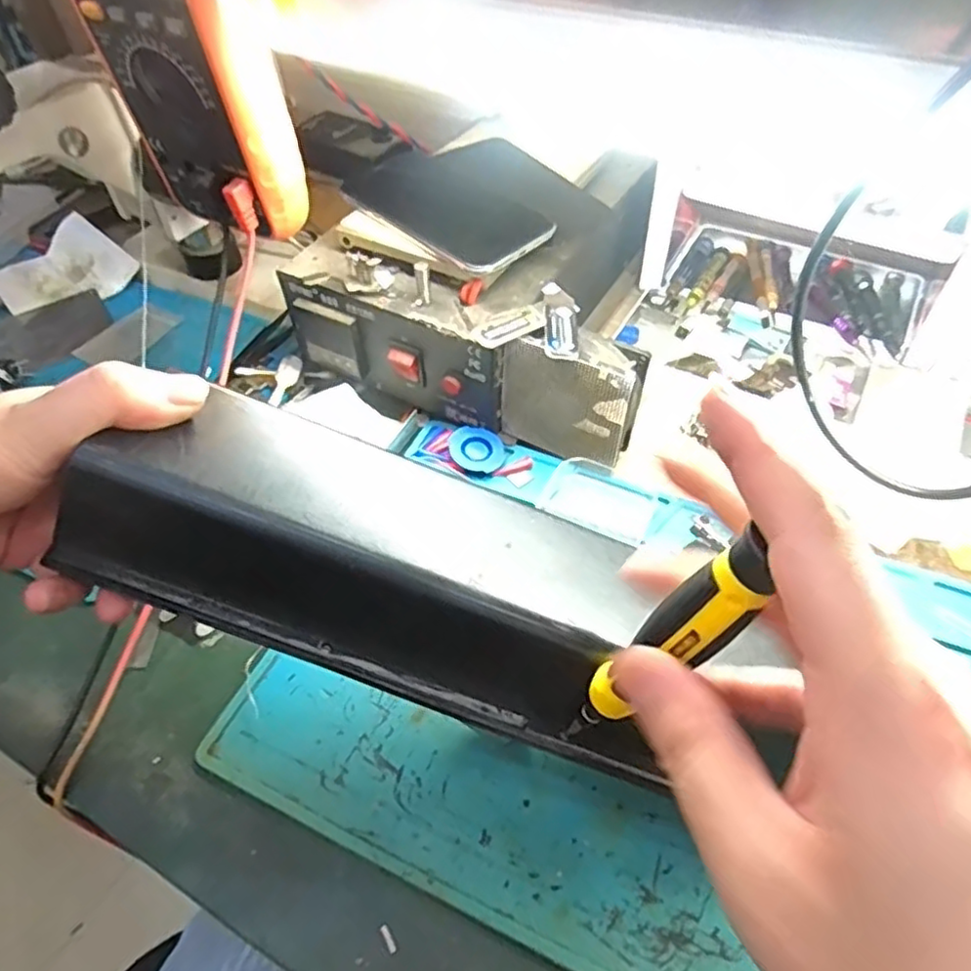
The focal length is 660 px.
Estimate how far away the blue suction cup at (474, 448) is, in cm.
43.1
